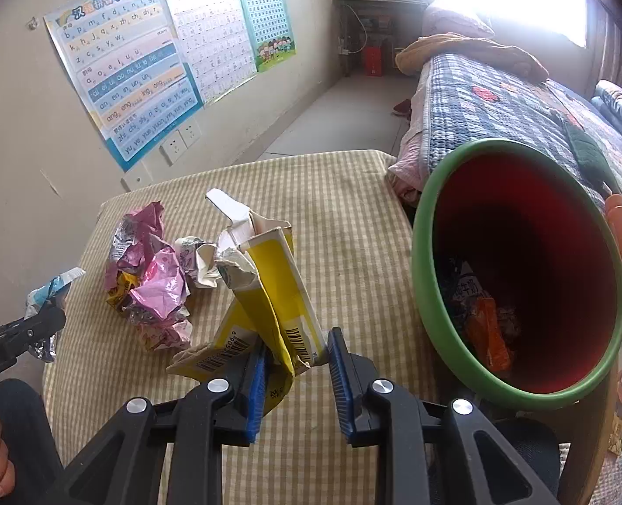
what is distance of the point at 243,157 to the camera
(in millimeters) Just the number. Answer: 1163
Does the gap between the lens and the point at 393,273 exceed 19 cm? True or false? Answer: true
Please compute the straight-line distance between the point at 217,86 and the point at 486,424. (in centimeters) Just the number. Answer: 115.3
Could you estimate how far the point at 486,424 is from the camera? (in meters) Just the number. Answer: 0.054
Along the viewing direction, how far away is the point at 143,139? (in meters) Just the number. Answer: 0.664
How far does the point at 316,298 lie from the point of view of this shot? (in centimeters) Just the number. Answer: 27.4
